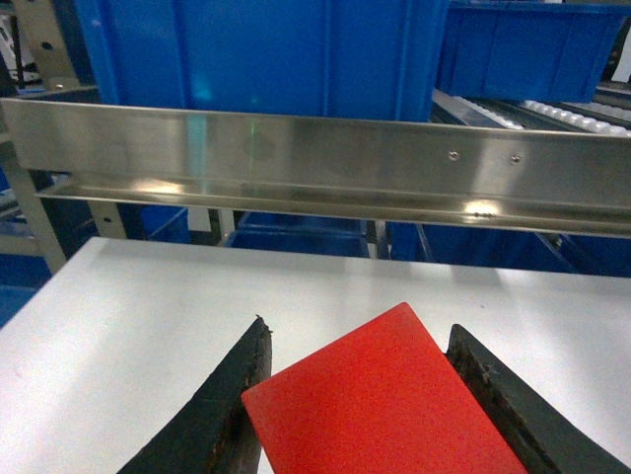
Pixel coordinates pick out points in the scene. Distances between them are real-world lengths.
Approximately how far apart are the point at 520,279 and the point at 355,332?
454 mm

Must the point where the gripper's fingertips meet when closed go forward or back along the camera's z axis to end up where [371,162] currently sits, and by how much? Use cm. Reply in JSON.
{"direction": "forward", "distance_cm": 27.7}

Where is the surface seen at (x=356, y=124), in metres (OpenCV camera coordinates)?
(0.029, -0.111, 0.362)

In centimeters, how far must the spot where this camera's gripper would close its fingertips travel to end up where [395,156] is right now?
29.9

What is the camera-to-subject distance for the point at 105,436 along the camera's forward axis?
0.307m

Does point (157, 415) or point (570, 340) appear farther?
point (570, 340)

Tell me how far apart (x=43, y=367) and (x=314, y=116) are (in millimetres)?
341

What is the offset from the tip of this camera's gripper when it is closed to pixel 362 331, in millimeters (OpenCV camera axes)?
(-1, -6, -23)

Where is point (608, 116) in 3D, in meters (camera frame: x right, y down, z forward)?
(0.542, -0.248, 0.749)

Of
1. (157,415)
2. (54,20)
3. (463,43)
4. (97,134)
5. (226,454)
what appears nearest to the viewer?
(226,454)

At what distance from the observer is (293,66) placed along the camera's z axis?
359 millimetres

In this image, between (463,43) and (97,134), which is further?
(463,43)

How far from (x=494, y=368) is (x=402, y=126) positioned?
0.316 metres

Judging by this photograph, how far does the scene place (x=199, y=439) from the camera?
0.203 feet

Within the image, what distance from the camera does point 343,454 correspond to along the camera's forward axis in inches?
2.46

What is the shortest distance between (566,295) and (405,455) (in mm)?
472

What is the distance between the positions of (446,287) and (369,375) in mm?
406

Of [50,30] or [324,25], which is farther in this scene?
[50,30]

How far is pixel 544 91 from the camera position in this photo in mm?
820

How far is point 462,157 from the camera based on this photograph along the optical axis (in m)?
0.371

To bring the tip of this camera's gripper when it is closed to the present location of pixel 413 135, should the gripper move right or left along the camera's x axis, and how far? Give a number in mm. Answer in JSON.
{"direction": "right", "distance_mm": 73}

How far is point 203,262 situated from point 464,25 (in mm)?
676

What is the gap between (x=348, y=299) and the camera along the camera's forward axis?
17.09 inches

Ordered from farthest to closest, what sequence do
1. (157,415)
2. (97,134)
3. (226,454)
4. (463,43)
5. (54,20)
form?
(463,43) → (54,20) → (97,134) → (157,415) → (226,454)

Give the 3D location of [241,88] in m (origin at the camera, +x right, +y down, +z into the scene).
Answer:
(-0.079, -0.150, 0.373)

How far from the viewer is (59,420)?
12.51 inches

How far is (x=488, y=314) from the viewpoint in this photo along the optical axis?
42.3cm
